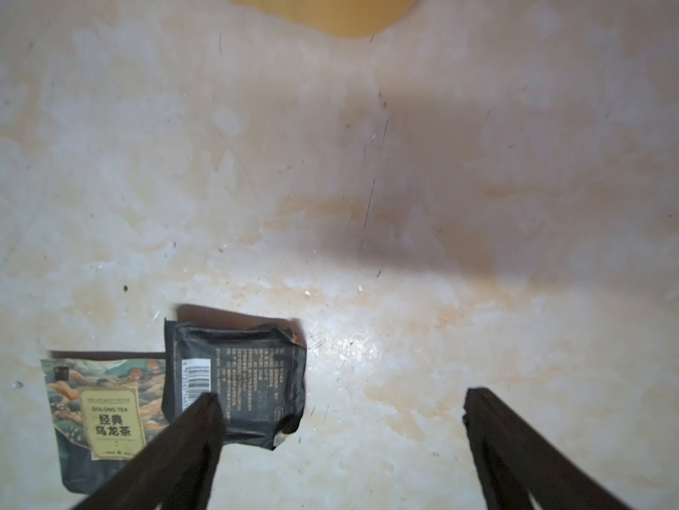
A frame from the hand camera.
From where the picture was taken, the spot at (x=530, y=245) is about 17 cm away.
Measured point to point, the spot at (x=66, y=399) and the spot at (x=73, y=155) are 14 cm apart.
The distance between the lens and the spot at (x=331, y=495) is 20 cm.
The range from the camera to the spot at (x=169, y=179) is 17 cm.
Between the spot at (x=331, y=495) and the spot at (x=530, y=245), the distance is 20 cm.
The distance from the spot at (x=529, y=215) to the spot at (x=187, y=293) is 21 cm.
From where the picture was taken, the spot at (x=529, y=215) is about 17 cm away.
